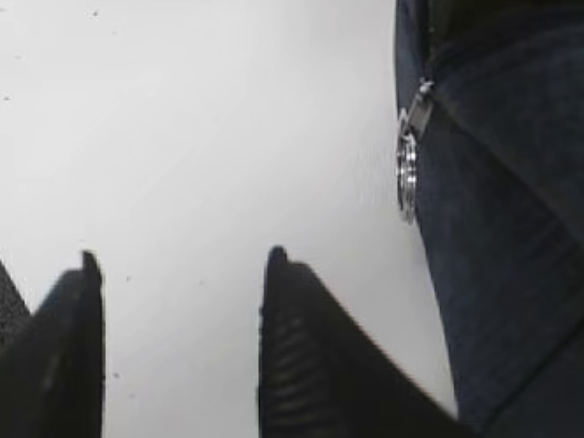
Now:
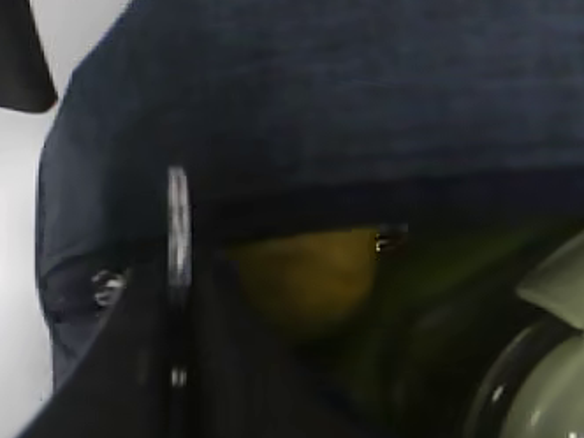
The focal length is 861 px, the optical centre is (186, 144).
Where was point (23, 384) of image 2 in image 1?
[396, 275]
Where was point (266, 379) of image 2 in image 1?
on the gripper
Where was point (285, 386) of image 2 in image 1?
on the gripper
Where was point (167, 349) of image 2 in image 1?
on the gripper
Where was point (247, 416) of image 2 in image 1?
on the gripper
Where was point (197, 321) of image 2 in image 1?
on the gripper
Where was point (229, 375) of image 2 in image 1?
on the gripper
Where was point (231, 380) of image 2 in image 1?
on the gripper
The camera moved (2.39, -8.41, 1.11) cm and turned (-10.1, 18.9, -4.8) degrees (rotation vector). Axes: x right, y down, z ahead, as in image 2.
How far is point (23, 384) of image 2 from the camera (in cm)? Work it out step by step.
Match in image 1: (396, 275)
Lens distortion: small
Without the rotation = (396, 275) rotated by (10.1, -18.9, 4.8) degrees = (102, 125)
Shift in y = 125 - 384 = -259 px
Pixels from centre = 125 - 144 = -19 px
Depth = (focal length · move down - pixels from centre · move ahead) / shift = (861 · (-8.41) - (-19) · 1.11) / (-259) = (-7241.01 - (-21.09)) / (-259) = -7219.92 / (-259) = 27.9 cm
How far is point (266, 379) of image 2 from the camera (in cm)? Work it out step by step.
Match in image 1: it moves with the camera, so can't triangulate
Depth by eye ≈ 8.7 cm
